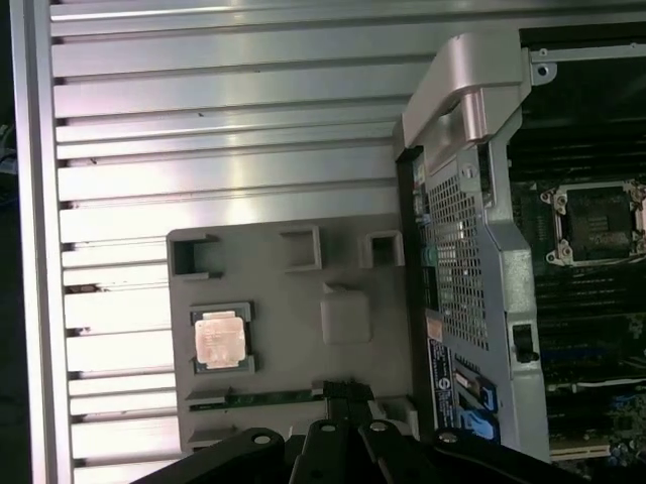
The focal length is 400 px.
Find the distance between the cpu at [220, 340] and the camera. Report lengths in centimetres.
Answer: Close to 34.7 cm.
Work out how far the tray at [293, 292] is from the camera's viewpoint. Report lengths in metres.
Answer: Estimated at 0.365 m.
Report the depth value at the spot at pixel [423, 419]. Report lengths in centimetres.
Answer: Close to 35.3 cm.
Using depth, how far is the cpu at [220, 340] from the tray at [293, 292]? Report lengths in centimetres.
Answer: Approximately 7.6 cm.
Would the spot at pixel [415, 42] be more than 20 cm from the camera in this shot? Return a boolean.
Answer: true
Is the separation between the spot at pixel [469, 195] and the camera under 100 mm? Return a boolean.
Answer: false
